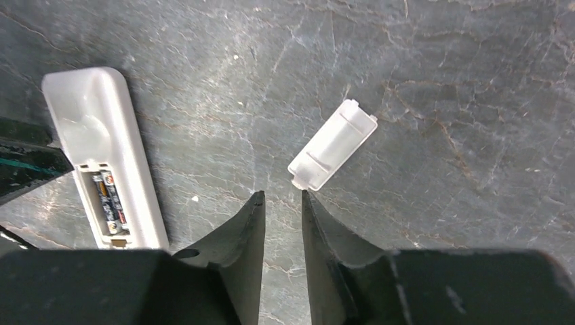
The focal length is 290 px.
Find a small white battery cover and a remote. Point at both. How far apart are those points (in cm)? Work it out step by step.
Small white battery cover: at (332, 145), depth ≈ 17.3 cm
Remote: at (102, 139), depth ≈ 17.3 cm
Difference in the image plane ≈ 13.7 cm
Depth difference = 17.3 - 17.3 = 0.0 cm
Total distance = √(difference in the image plane² + depth difference²) = √(13.7² + 0.0²) = 13.7 cm
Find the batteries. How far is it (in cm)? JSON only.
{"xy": [106, 201], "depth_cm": 18.7}
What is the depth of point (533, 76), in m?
0.15
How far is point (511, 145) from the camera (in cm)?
16.0
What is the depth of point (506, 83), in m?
0.15
